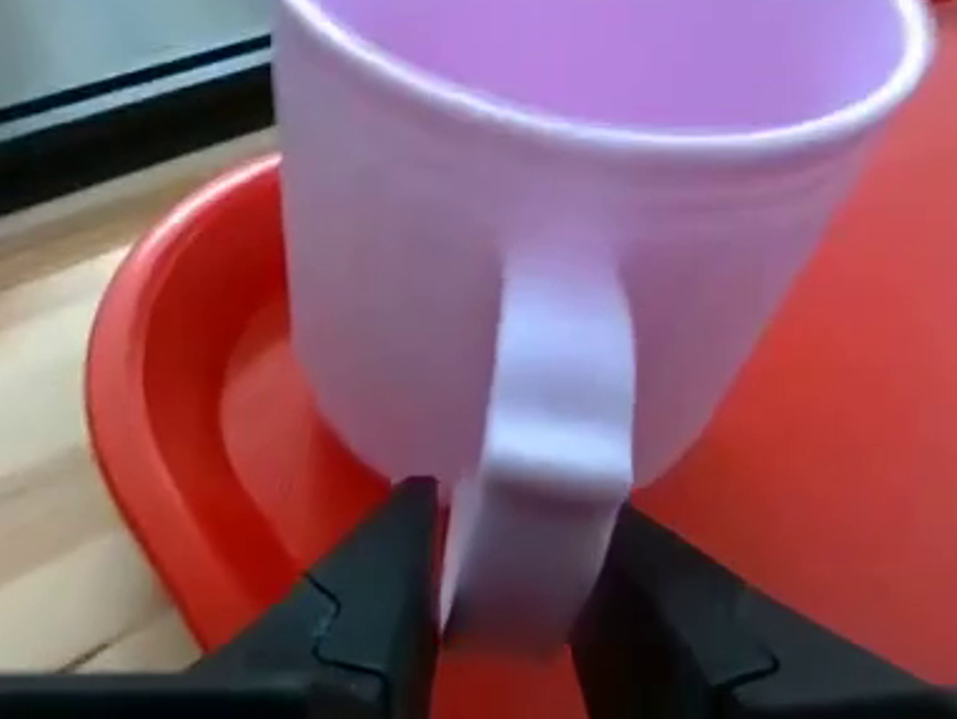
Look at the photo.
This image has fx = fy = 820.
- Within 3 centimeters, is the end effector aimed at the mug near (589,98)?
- No
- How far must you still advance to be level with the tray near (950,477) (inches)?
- Still 2.6 inches.
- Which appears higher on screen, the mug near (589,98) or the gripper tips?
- The mug near (589,98) is higher in the picture.
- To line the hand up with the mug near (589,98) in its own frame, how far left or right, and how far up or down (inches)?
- You'd move 0.7 inches to the right and 2.1 inches up.
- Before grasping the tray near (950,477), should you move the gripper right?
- Yes
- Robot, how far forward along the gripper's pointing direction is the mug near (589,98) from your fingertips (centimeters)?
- I'd say 6.4 centimeters.
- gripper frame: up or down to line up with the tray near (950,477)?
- You'd move down.
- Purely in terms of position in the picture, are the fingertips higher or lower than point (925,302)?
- In the picture, the fingertips appear lower than point (925,302).
